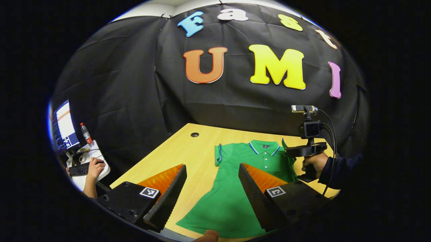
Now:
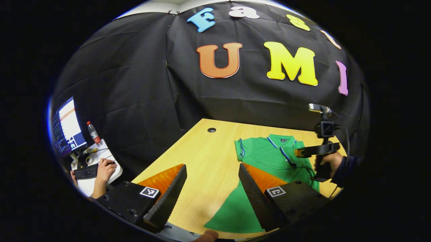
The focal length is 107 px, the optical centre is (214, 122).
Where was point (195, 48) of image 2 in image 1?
[182, 53]
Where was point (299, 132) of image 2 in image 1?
[284, 137]
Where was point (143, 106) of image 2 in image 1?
[132, 109]
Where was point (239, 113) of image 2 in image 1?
[222, 118]
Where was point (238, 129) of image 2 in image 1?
[221, 135]
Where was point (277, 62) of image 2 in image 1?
[261, 66]
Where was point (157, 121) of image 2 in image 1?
[144, 125]
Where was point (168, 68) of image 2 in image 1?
[156, 73]
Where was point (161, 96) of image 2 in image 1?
[148, 100]
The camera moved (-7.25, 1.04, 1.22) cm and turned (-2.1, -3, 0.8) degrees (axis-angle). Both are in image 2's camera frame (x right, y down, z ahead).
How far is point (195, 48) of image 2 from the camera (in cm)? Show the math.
Same point in image 1: (182, 53)
Lens distortion: too large to triangulate
Depth: about 59.4 cm
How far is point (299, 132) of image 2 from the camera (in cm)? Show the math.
Same point in image 1: (284, 137)
Lens distortion: too large to triangulate
Depth: about 54.1 cm
